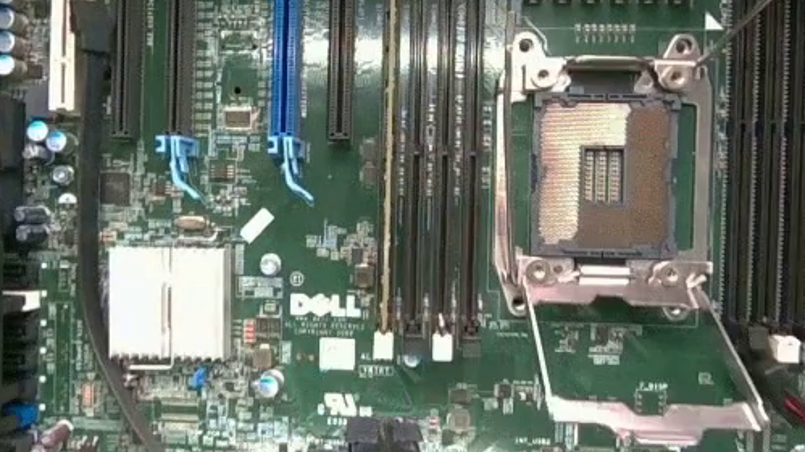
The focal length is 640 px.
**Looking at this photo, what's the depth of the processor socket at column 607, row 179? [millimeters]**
It's 231 millimeters away.

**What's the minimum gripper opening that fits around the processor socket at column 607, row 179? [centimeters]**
Around 5.0 centimeters across.

